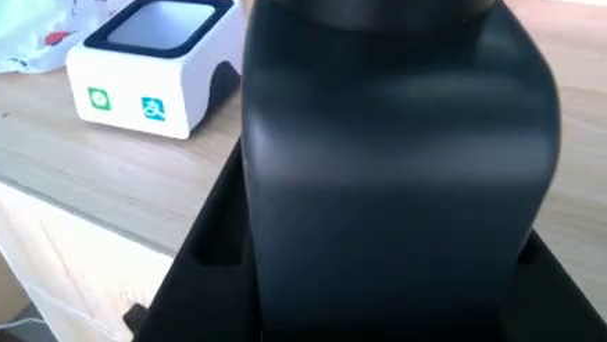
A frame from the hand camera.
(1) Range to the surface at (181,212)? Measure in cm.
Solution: About 28.0 cm
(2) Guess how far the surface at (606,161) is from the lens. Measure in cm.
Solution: About 31.9 cm
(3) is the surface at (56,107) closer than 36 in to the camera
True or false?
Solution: True
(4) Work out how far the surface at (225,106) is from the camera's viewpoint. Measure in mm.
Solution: About 349 mm
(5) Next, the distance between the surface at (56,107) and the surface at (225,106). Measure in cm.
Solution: About 14.5 cm
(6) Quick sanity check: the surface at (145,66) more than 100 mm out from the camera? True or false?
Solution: True
